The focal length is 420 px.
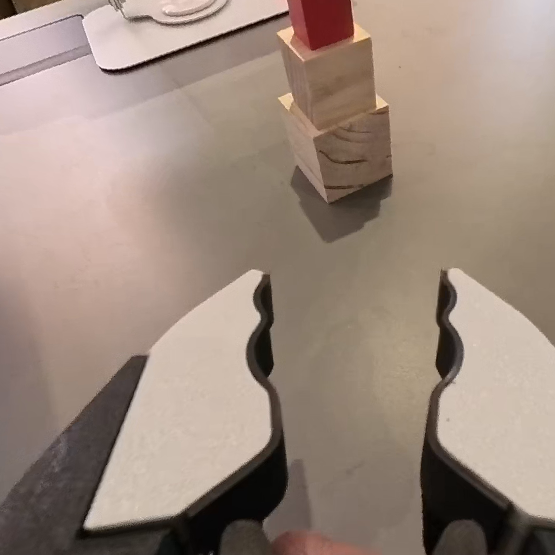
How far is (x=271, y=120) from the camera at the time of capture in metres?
0.35

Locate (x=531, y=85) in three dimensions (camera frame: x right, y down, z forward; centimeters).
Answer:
(19.8, -14.8, 30.2)

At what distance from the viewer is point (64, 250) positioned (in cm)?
31.7

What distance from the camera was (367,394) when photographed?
19.3 cm

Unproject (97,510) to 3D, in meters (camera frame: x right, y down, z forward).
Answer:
(-0.025, 0.035, 0.066)

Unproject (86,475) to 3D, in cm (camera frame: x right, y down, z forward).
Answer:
(-2.9, 3.2, 7.2)

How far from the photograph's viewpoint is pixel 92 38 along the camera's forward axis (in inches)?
20.35

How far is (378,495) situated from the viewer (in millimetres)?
166

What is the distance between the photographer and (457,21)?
0.38m

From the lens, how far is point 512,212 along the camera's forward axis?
235mm

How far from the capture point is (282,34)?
0.785 ft

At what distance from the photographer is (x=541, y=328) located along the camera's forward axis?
0.19 m
